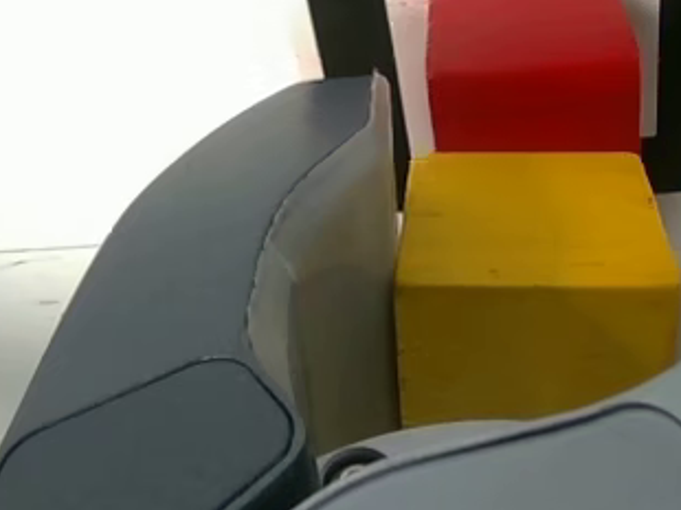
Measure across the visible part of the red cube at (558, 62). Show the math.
Physical size ≈ 4.0 cm
Edges: (427, 62), (640, 62)
Apparent size = 640 - 427 = 213 px
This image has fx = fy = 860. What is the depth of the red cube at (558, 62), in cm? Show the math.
Distance from the camera = focal length * physical size / apparent size = 860 * 4.0 / 213 = 16.2 cm
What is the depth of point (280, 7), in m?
0.199
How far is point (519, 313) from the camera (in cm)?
11.9
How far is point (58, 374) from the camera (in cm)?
7.6
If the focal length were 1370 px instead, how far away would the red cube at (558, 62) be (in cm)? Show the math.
Distance from the camera = focal length * physical size / apparent size = 1370 * 4.0 / 213 = 25.7 cm
